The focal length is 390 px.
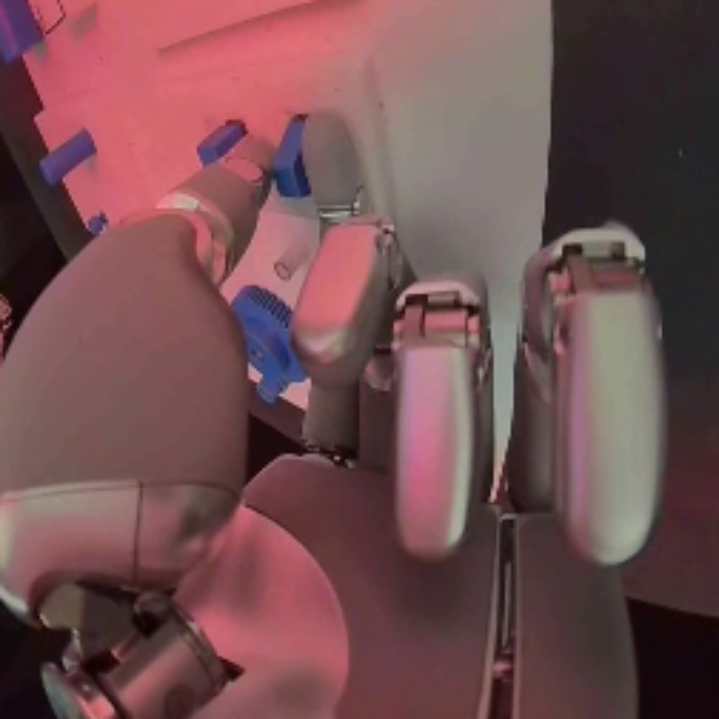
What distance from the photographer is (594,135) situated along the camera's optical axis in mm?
95

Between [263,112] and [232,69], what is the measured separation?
20 millimetres

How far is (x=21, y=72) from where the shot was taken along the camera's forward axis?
0.23 metres

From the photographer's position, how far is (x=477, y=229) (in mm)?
132

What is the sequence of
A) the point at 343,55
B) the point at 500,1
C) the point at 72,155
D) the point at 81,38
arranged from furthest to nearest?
the point at 72,155 → the point at 81,38 → the point at 343,55 → the point at 500,1

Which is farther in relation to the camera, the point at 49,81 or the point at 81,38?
the point at 49,81

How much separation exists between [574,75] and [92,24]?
23.5cm

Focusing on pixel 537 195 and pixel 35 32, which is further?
pixel 35 32

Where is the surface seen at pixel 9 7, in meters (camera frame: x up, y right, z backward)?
(0.178, -0.234, -0.136)

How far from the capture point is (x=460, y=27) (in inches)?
3.55

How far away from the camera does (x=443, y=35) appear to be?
0.09 m

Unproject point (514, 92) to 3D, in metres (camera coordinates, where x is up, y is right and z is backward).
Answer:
(0.059, 0.048, -0.097)

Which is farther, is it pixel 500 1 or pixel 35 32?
pixel 35 32

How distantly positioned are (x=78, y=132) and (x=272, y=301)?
0.17m

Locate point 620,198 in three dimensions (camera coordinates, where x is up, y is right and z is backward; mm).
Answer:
(35, 84, -103)

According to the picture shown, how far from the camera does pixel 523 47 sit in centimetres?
8.7

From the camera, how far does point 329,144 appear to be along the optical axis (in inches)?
4.58

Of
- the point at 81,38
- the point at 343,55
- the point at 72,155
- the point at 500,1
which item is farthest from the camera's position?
the point at 72,155

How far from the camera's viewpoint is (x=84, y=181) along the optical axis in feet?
0.80

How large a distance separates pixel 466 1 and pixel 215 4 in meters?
0.09

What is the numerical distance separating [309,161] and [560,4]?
0.281 feet

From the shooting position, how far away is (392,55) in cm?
10.3

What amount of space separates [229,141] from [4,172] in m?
1.24
